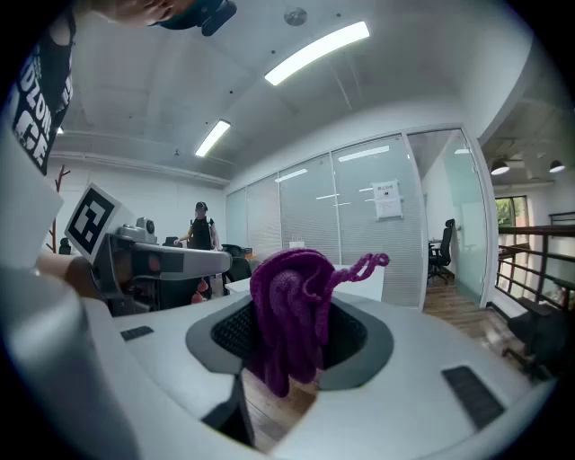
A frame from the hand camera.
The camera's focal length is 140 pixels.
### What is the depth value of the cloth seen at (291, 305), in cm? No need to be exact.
Approximately 8 cm.

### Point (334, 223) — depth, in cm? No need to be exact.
190 cm from the camera.

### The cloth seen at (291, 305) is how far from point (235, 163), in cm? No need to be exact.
approx 423 cm

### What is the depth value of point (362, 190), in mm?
Around 1657 mm.

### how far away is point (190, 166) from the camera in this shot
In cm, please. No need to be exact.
Close to 296 cm.

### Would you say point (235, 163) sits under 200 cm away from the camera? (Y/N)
N.

